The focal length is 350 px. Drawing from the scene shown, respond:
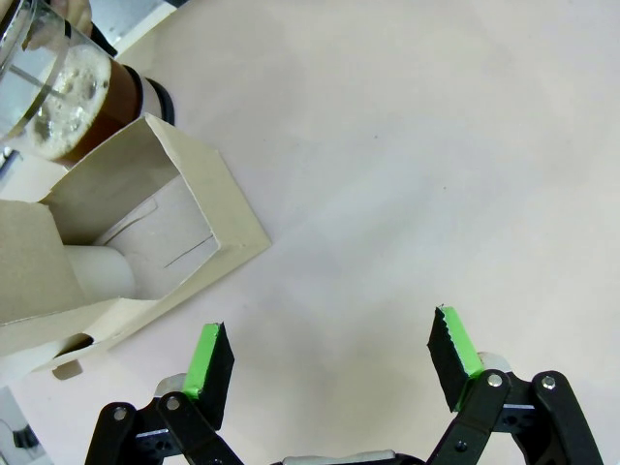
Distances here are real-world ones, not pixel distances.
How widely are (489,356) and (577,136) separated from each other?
0.745ft

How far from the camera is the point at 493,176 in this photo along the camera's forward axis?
22.6 cm

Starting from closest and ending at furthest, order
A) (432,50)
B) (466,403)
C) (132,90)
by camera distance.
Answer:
1. (466,403)
2. (132,90)
3. (432,50)

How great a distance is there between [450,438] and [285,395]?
0.186 meters

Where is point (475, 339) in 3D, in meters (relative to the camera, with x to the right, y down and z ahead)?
(0.116, 0.072, 0.222)

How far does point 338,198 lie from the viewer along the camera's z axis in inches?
9.50

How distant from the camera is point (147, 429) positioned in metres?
0.084

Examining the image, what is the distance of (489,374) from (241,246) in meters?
0.136

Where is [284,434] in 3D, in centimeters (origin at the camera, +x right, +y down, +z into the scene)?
(-1.9, 14.9, 23.8)

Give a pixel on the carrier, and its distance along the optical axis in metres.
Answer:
(116, 184), 0.214 metres

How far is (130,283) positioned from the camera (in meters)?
0.254

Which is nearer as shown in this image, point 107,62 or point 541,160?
point 107,62

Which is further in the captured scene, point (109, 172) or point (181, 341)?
point (181, 341)

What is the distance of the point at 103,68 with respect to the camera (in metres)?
0.171

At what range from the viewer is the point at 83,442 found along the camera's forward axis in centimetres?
26.5

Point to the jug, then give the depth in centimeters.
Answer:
[39, 58], 12.6 centimeters

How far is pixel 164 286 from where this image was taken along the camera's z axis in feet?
0.843

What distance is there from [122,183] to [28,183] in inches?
7.41

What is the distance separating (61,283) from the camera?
0.148 metres
